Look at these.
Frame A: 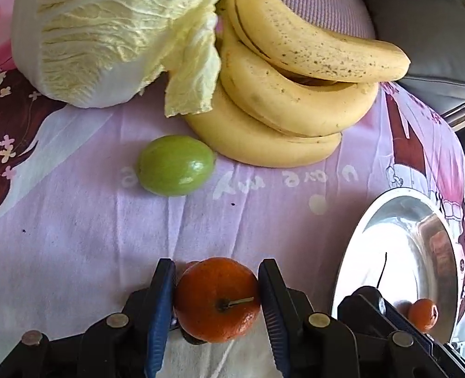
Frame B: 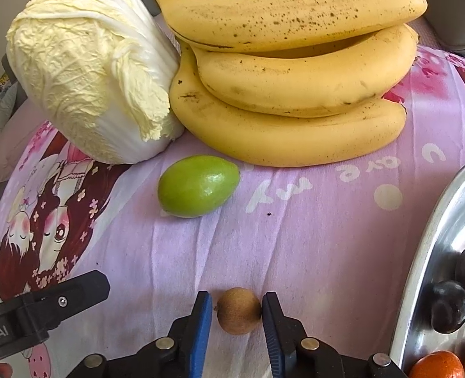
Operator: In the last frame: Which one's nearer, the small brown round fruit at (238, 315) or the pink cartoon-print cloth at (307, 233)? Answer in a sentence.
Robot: The small brown round fruit sits closer.
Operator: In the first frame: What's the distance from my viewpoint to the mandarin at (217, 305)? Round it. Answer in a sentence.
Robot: It's 11 cm away.
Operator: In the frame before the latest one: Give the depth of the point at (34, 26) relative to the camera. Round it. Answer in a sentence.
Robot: It's 9 cm away.
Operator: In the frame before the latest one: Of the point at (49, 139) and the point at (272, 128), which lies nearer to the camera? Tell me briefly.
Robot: The point at (49, 139), I think.
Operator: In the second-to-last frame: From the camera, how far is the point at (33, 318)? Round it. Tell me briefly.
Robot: Roughly 13 cm from the viewpoint.
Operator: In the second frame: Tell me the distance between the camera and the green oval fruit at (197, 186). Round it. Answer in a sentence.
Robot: It's 14 cm away.
